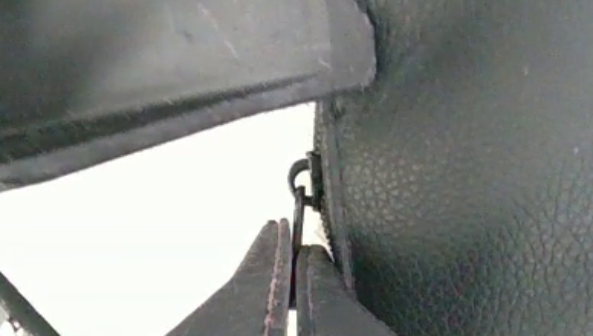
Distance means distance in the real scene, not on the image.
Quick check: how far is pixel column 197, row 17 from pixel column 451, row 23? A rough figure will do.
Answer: roughly 6 cm
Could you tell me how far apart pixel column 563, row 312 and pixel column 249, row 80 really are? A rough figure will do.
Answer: Looks like 8 cm.
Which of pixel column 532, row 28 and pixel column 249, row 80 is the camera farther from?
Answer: Pixel column 532, row 28 is further away.
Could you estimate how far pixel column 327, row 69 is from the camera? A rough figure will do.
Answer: 12 cm or so.
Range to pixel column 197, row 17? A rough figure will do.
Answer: Pixel column 197, row 17 sits about 10 cm away.
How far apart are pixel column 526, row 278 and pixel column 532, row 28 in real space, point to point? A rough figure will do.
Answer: Close to 5 cm.
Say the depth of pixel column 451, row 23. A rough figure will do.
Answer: It's 13 cm away.
